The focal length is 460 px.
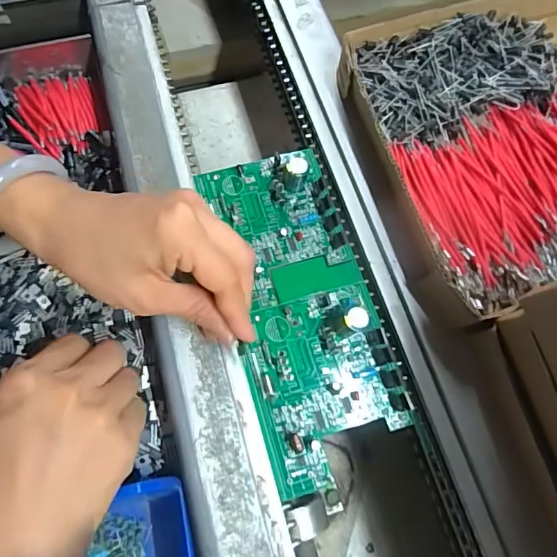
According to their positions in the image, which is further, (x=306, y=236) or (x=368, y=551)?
(x=368, y=551)

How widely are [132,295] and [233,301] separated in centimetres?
5.4

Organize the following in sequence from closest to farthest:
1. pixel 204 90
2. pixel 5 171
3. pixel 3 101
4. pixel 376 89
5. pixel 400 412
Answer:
pixel 5 171, pixel 400 412, pixel 376 89, pixel 3 101, pixel 204 90

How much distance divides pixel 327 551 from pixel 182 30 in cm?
51.5

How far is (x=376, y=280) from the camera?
12.68 inches

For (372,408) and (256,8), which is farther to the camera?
(256,8)

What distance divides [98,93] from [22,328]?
0.727 feet

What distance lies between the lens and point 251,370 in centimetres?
30.5

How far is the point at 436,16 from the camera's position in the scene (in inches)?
13.68

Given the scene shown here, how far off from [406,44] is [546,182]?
0.144m

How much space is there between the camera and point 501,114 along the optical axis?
346 millimetres

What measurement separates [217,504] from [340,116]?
27.6cm

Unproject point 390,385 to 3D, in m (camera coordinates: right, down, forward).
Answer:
(0.070, 0.066, 0.313)

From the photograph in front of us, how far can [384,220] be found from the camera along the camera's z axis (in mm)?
329

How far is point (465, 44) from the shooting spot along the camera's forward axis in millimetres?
344

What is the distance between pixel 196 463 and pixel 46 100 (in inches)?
12.51

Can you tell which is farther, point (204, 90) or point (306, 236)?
point (204, 90)

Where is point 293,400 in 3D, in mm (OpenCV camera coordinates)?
(8, 75, 303)

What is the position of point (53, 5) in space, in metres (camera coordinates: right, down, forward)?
(-0.207, -0.249, 0.375)

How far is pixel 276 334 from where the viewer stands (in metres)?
0.313

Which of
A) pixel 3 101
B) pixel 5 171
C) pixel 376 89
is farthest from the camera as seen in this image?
pixel 3 101

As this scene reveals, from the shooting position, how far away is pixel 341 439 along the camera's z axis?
1.316 feet

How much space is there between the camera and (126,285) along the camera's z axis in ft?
0.777
